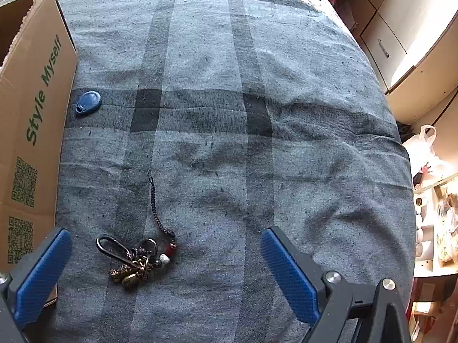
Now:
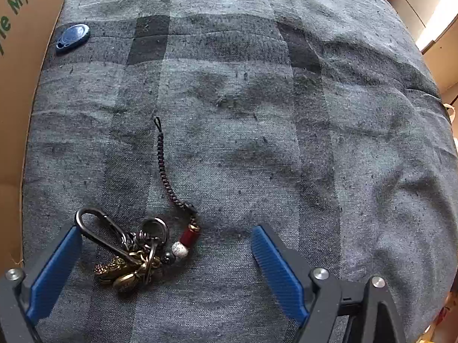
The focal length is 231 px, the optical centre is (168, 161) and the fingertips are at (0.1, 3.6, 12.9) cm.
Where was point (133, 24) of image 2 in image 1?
[133, 95]
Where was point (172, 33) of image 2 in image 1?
[162, 106]
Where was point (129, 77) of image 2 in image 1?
[132, 143]
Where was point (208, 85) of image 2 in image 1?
[186, 151]
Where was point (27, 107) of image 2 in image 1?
[57, 158]
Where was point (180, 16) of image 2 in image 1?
[169, 90]
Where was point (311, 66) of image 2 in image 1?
[263, 132]
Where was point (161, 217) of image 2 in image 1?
[153, 238]
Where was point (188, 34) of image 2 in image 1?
[174, 108]
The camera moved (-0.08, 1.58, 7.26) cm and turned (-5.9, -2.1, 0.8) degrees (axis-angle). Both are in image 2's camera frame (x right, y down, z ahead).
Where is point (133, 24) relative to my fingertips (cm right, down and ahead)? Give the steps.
Same point in image 1: (133, 95)
Lens distortion: too large to triangulate
Estimated depth ≈ 16.2 cm
Right of the camera ≈ -2.9 cm
Down from the camera ≈ -11.2 cm
Offset = (right, down, depth) - fingertips = (-2.9, -11.2, 16.2) - (0.1, 3.6, 12.9) = (-3.0, -14.8, 3.3) cm
Between the fingers? no
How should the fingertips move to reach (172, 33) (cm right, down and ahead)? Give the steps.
Same point in image 1: (162, 106)
Lens distortion: too large to triangulate
Estimated depth ≈ 15.3 cm
Right of the camera ≈ 0.3 cm
Down from the camera ≈ -9.6 cm
Offset = (right, down, depth) - fingertips = (0.3, -9.6, 15.3) - (0.1, 3.6, 12.9) = (0.2, -13.2, 2.4) cm
Between the fingers? no
